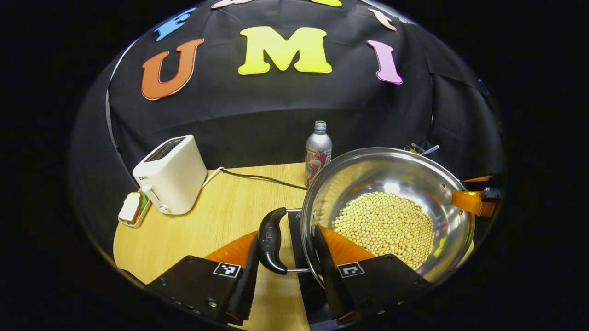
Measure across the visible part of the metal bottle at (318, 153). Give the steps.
Real span ≈ 5.5 cm
Endpoints: (305, 152), (331, 154)
Span in the image = √((331 − 305)² + (154 − 152)²) = 26 px
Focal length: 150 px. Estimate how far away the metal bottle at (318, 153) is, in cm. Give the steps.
Distance = focal length × real span ÷ span in the image = 150 × 5.5 ÷ 26 = 31.7 cm
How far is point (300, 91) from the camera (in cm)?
46.7
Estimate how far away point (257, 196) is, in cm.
33.3
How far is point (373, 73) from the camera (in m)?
0.430
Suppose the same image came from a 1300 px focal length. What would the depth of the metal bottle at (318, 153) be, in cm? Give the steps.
Distance = focal length × real span ÷ span in the image = 1300 × 5.5 ÷ 26 = 275.0 cm
